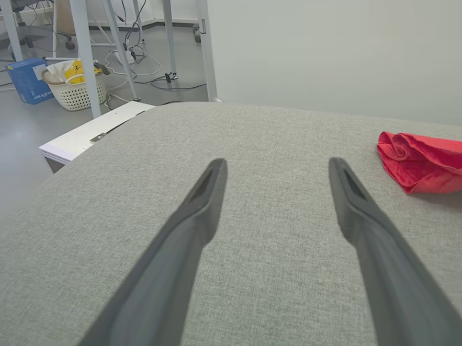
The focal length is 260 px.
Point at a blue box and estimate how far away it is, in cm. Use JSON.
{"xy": [24, 70], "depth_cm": 122.6}
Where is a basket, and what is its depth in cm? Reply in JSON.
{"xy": [71, 94], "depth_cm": 121.6}
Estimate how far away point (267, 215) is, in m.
0.239
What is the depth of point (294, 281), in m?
0.191
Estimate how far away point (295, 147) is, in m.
0.327
